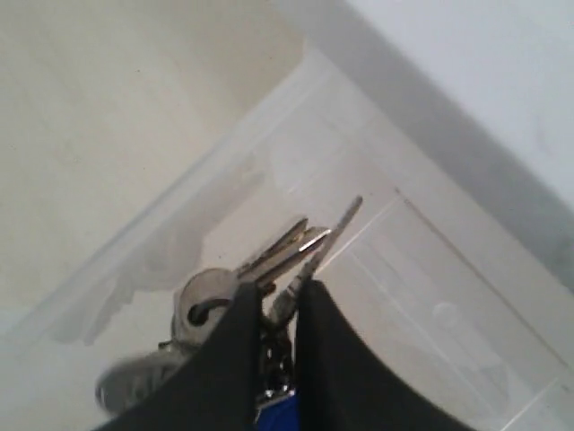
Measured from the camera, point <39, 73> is 33 centimeters away.
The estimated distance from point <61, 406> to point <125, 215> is 12 centimeters.
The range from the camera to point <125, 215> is 30 centimeters.
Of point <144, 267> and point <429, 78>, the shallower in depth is point <429, 78>.
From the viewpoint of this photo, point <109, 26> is 34 centimeters away.
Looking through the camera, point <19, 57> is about 33 centimeters away.
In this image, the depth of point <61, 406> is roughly 26 centimeters.
